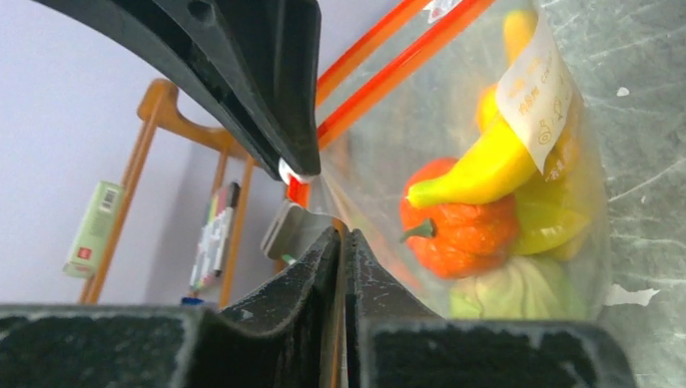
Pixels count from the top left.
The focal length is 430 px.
- How far into the scene is the surface at (262,361), counting from the camera? Give it in centimeters. Round it. Just the number.
= 5
- Does the surface at (338,121) appear deeper in the image than the surface at (1,97)? Reply YES or NO.
= NO
- Give the depth of the surface at (665,80) relative to the camera. Give it in centimeters. Round it. Just the number.
= 34
- Not the pixel distance, the real one: how far is the surface at (94,107) from the surface at (393,2)? Give it in centimeters. Round it. Just the number.
= 58
- Taking 100 cm as the threshold, is the surface at (344,16) beyond it from the camera? Reply YES or NO.
= NO
- Tell me how far into the scene the surface at (393,2) sits, measured from the camera. Give it in centimeters. Round it. Just the number.
= 83
- depth of the surface at (94,107)
Give it in centimeters. Round it. Just the number.
= 74
- Using depth, how far is the surface at (262,361) from the surface at (1,97)? Give it in centimeters. Round it. Just the number.
= 81
